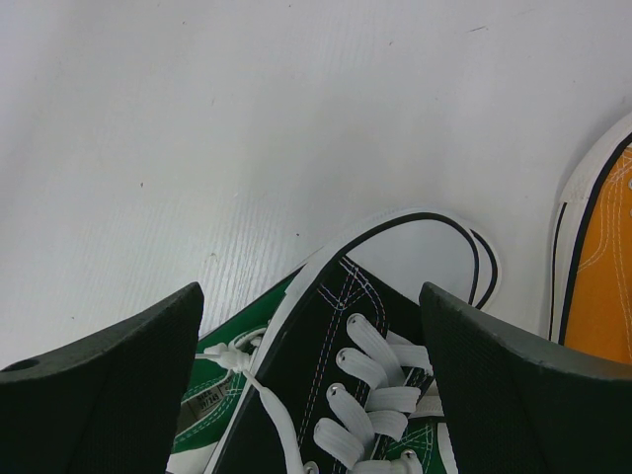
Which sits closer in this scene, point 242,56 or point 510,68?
point 510,68

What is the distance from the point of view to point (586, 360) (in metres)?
0.075

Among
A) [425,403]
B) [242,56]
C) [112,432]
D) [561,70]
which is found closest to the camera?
[112,432]

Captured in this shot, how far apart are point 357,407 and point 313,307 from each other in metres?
0.054

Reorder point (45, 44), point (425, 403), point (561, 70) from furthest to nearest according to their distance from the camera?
1. point (45, 44)
2. point (561, 70)
3. point (425, 403)

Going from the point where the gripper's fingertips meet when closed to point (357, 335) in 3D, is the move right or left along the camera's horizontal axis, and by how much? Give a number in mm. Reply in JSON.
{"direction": "right", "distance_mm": 22}

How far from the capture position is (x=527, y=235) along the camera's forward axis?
0.265 m

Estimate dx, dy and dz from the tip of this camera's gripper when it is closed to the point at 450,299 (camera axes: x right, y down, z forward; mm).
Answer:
(45, -1, -29)

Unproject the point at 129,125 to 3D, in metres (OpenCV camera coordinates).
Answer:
(-0.152, -0.092, 0.316)

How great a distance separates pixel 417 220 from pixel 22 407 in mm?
252

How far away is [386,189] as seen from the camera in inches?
11.11

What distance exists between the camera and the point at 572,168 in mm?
265

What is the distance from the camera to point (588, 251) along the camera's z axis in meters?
0.231

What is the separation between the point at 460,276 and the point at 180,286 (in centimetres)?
20.9

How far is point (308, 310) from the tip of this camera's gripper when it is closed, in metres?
0.049

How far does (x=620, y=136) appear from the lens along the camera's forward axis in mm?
234

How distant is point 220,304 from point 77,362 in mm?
220

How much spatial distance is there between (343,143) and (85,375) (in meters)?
0.247

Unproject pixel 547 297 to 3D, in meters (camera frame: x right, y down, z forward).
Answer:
(0.159, 0.041, 0.260)

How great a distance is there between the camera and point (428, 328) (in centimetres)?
13.8

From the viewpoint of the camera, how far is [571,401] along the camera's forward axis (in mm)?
61

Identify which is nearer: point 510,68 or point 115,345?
point 115,345

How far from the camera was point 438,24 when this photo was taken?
28.7cm

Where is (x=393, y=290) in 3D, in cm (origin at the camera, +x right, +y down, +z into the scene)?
(3.9, 2.6, 18.8)

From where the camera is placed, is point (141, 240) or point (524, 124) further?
point (141, 240)

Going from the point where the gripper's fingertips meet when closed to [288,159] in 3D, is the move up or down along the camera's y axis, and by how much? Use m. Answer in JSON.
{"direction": "up", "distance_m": 0.081}

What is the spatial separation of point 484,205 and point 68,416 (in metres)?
0.267
